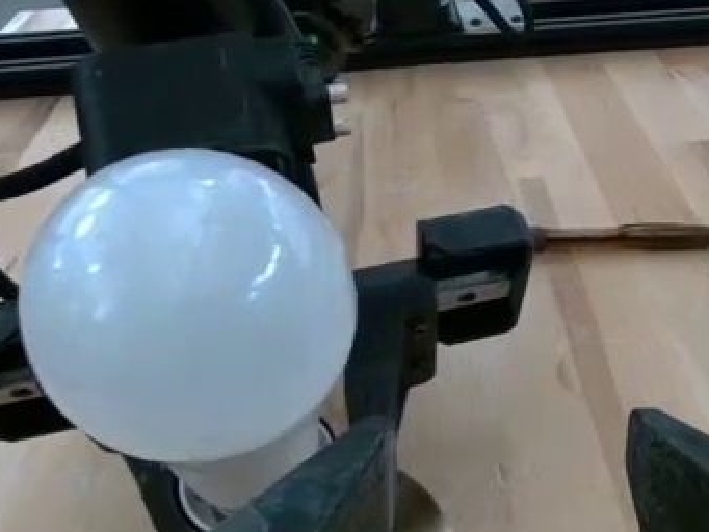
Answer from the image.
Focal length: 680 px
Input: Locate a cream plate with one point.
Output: not visible
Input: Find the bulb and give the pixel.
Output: (188, 306)
